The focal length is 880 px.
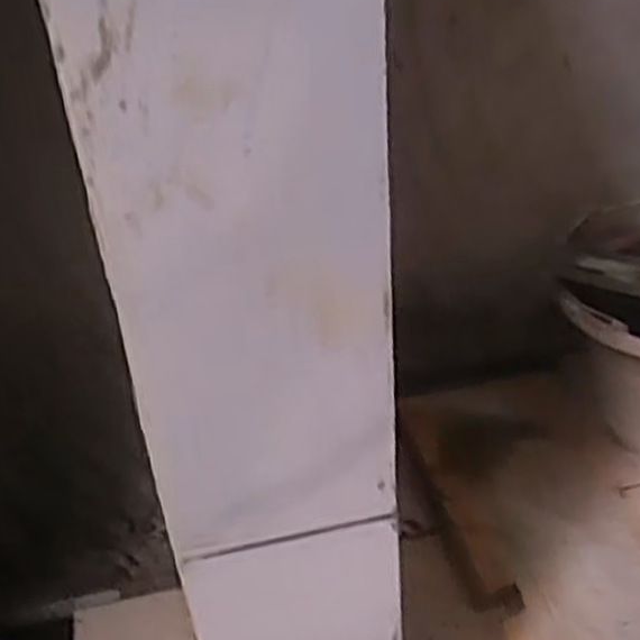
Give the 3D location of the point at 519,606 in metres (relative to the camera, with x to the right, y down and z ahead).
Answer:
(0.158, 0.229, 0.664)

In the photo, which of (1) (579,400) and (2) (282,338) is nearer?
(2) (282,338)

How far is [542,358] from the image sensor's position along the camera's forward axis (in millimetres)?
1007

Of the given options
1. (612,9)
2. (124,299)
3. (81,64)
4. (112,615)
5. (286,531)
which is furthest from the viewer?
(612,9)

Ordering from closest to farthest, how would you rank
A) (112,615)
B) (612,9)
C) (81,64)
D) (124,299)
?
(81,64)
(124,299)
(112,615)
(612,9)

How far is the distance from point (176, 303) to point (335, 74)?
9.6cm

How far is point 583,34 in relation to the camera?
867 millimetres

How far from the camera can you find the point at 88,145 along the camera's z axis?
0.961 feet

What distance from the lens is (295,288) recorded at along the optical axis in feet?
1.087

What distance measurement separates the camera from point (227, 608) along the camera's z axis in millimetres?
398

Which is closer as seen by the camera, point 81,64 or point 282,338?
point 81,64

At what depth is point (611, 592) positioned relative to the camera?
0.671m

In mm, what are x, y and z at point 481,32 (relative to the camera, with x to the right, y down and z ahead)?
(152, -262, 845)

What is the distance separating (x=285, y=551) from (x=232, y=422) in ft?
0.250

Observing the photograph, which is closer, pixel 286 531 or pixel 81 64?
pixel 81 64

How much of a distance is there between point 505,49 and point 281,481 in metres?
0.615

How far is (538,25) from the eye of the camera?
33.66 inches

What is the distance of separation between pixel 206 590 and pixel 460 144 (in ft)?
1.990

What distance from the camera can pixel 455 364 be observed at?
3.298 feet

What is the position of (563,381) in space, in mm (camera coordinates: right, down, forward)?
(279, 70, 981)

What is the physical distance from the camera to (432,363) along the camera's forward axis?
1.001 meters

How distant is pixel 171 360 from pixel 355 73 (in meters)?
0.121

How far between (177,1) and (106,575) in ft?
2.578
